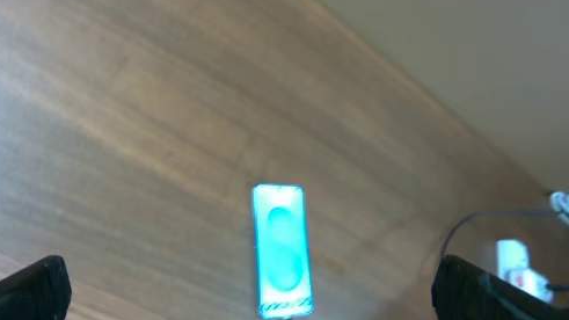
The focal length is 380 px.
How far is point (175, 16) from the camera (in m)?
0.451
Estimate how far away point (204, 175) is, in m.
0.409
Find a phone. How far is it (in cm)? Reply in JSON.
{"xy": [278, 200], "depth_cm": 43.8}
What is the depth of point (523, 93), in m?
0.629
